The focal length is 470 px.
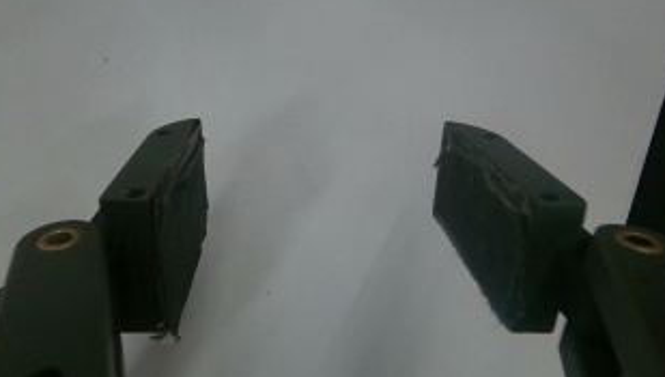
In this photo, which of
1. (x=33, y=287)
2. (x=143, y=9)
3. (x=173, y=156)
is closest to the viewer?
(x=33, y=287)

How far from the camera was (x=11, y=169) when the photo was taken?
0.391ft

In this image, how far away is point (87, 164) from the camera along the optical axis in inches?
4.97

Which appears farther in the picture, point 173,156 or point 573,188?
point 573,188

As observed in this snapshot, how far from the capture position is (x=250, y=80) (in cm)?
15.1

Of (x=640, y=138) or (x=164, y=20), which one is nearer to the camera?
(x=164, y=20)

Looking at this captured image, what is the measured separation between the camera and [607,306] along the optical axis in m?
0.07

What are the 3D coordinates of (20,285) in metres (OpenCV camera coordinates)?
(-0.042, 0.013, 0.060)

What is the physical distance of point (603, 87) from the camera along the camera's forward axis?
0.21 m

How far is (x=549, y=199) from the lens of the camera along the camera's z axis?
0.08 m

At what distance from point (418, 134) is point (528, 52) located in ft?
0.23

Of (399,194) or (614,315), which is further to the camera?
(399,194)

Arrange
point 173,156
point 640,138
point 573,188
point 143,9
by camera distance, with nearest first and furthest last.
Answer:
point 173,156
point 143,9
point 573,188
point 640,138

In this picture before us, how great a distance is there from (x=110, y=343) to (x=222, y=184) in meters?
0.09

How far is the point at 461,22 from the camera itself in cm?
19.2

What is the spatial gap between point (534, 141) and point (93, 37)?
16.2 cm

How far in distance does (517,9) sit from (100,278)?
0.664ft

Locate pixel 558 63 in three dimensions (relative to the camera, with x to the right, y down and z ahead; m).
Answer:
(0.095, -0.053, 0.204)

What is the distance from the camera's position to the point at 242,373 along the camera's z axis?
0.412 feet

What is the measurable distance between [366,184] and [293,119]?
3.2 centimetres

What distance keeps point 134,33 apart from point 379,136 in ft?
0.29

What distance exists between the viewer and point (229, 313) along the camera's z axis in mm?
129

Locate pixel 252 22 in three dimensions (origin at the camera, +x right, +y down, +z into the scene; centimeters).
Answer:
(-2.8, -5.8, 15.8)
